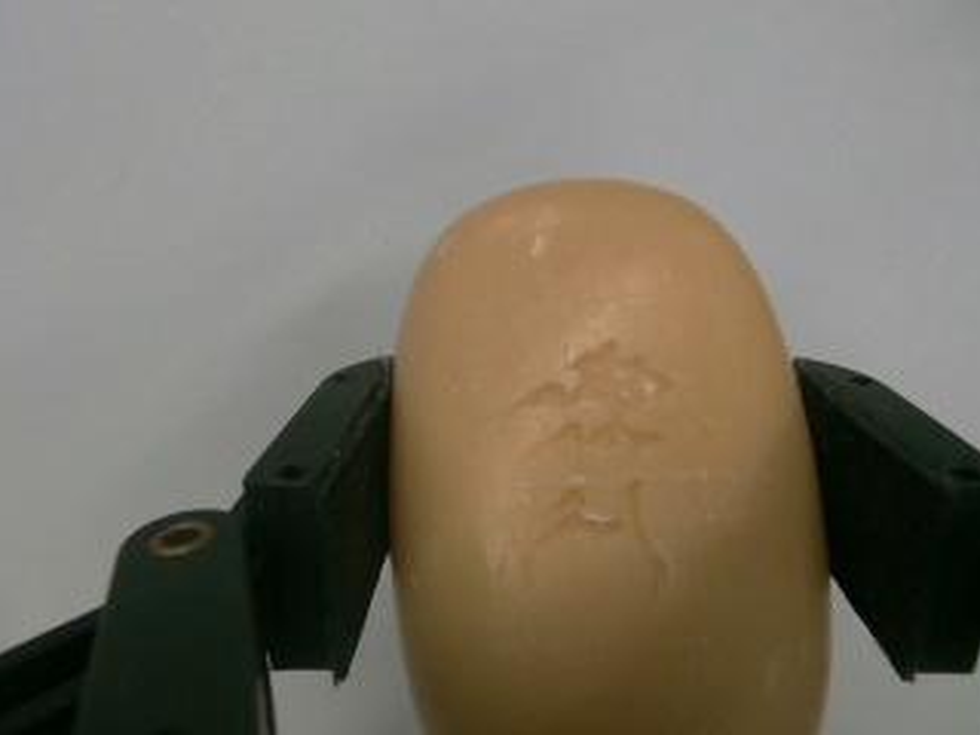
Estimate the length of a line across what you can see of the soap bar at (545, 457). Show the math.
True span ≈ 5.2 cm
Endpoints: (393, 457), (810, 457)
Apparent span = 810 - 393 = 417 px
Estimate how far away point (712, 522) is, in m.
0.074
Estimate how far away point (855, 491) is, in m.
0.079
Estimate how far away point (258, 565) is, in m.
0.066
